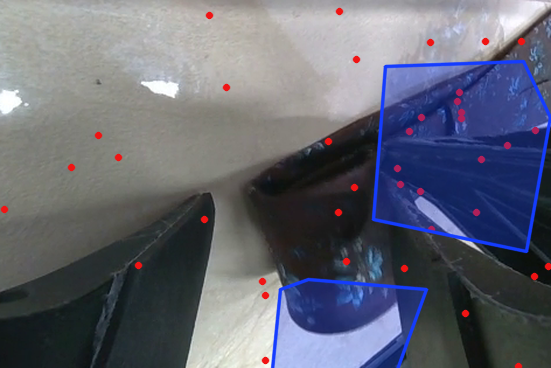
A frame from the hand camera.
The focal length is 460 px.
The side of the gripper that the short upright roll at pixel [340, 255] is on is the right.
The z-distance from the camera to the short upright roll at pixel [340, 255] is 6 inches.
